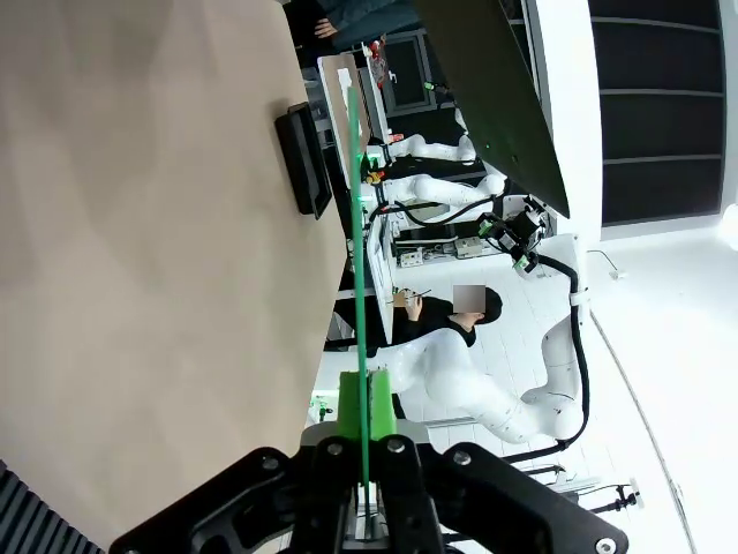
Input: How far does the camera sit from point (679, 124) (metres)?
Output: 3.67 metres.
Input: Depth-wise, how much farther is point (609, 372) than point (172, 92) (metres)?
Output: 2.61 metres.
Input: Judging by depth only, is point (241, 147) nearer to the viewer than point (676, 343)? (Y/N)
Output: Y.
Input: Give me the depth of point (73, 429). [metres]
Output: 0.19 metres.
Input: Measure point (676, 343) to point (609, 372), straight line. [metres]
Output: 0.77 metres.
Input: Can you tell how far point (639, 269) is from the camera (metres)?
Output: 3.82 metres.
